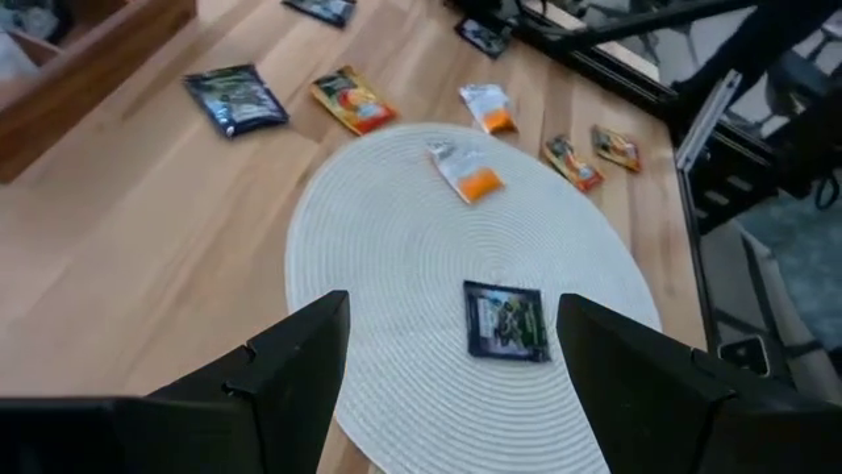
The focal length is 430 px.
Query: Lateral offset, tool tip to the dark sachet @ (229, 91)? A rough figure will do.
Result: I'd say 7 inches left.
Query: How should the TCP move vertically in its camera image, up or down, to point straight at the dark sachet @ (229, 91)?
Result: It's up.
